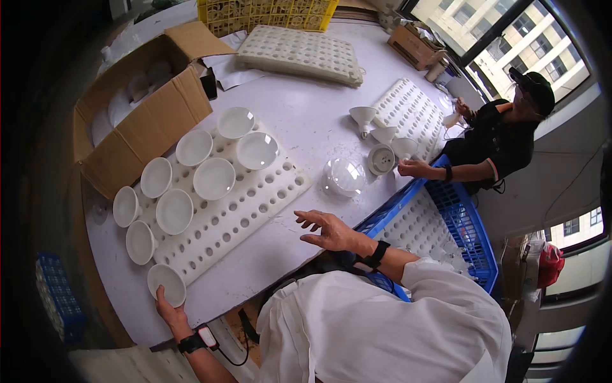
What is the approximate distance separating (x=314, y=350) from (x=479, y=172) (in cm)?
76.2

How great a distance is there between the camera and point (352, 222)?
0.657m

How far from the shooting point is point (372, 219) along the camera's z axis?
0.757 metres

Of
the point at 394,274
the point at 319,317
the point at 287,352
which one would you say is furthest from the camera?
the point at 394,274

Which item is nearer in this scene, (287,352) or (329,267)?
(287,352)

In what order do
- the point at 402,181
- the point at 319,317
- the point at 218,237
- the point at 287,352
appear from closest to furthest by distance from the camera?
the point at 287,352 → the point at 319,317 → the point at 218,237 → the point at 402,181

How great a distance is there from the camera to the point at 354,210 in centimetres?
66.7

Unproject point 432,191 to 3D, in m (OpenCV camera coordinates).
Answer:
(0.627, -0.001, 0.932)

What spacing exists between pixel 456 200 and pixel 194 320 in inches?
48.03

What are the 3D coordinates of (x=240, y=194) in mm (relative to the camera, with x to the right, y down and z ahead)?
(-227, 8, 550)

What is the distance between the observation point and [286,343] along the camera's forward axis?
21.5cm

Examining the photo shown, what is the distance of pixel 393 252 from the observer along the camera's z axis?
38.2 centimetres

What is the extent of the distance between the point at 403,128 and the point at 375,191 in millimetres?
363

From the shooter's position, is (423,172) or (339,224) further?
(423,172)

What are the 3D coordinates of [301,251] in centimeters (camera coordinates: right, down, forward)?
(-4.6, 18.2, 57.2)

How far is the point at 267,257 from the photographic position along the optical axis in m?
0.545

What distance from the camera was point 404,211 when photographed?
871mm

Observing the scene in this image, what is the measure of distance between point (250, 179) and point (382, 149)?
1.608ft

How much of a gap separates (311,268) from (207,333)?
35.0 cm

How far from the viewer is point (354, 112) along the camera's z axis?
29.87 inches

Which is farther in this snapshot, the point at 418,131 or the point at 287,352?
the point at 418,131

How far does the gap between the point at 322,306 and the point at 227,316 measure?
1021mm

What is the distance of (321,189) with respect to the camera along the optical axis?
65.7 cm
